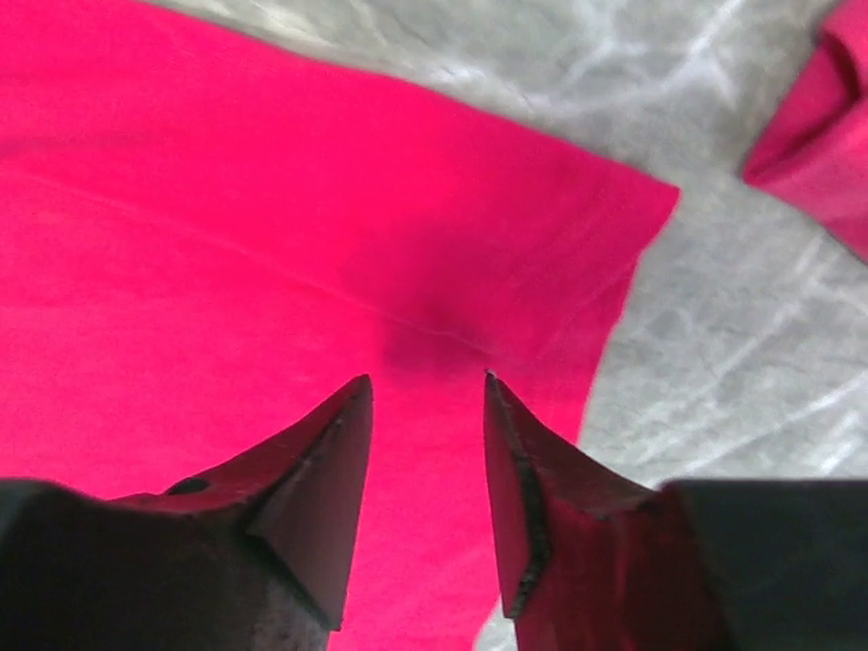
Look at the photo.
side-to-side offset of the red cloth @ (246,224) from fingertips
46 mm left

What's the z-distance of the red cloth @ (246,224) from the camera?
138 mm

